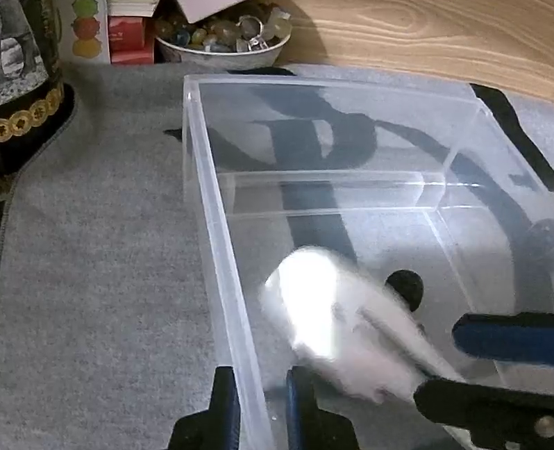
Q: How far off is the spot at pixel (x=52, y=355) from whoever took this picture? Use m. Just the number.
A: 0.163
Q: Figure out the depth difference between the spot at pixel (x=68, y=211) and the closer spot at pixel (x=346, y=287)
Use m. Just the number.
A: 0.063
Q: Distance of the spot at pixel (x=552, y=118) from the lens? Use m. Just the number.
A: 0.386
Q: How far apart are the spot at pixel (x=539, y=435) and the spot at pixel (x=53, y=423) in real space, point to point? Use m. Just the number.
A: 0.173
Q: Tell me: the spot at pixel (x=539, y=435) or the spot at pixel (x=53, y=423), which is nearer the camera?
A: spot at pixel (x=539, y=435)
